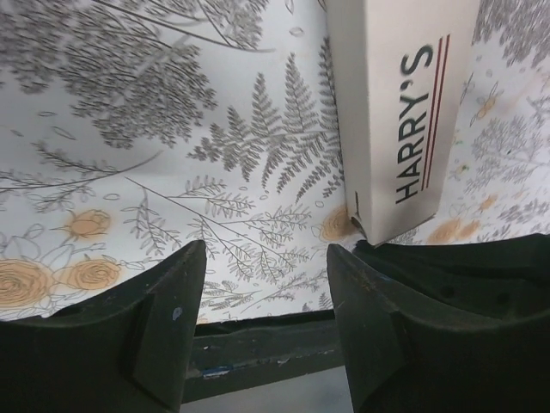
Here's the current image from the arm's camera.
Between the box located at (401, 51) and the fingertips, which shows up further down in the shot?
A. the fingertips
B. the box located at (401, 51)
A

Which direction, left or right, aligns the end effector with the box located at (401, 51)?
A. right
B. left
A

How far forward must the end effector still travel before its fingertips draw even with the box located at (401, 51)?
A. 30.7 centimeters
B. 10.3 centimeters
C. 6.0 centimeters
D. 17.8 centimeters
C

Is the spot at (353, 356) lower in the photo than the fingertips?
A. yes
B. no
A

